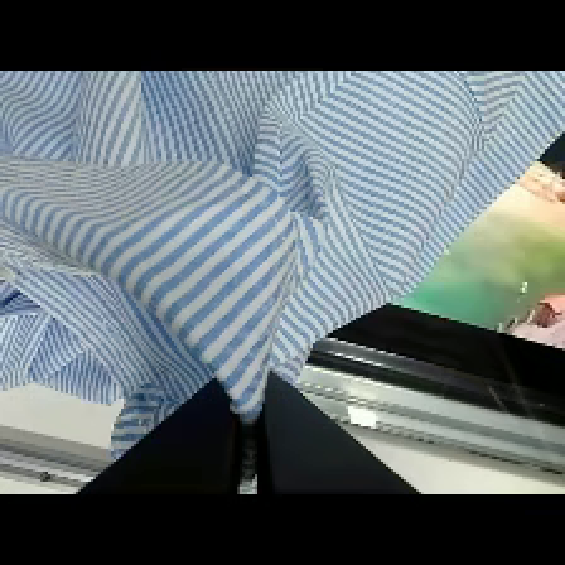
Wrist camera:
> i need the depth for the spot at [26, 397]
45.7 centimetres.
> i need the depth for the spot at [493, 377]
43.3 centimetres.
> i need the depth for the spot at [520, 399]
43.8 centimetres.
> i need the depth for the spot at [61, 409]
45.9 centimetres.
